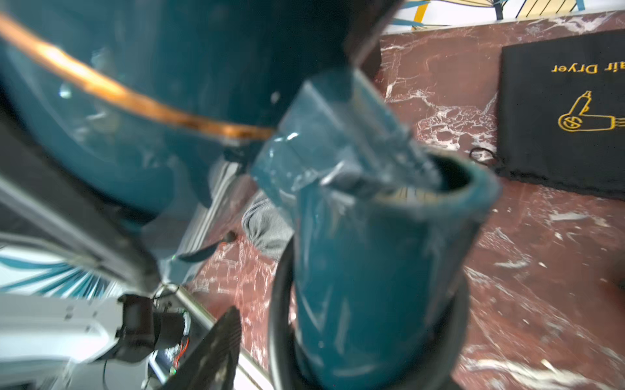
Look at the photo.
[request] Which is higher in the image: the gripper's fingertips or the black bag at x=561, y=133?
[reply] the black bag at x=561, y=133
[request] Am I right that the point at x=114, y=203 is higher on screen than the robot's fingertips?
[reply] yes
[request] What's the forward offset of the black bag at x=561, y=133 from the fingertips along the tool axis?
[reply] approx. 25.0 cm
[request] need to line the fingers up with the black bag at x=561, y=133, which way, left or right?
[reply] right
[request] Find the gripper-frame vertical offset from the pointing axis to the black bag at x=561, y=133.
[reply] up: 1.9 cm
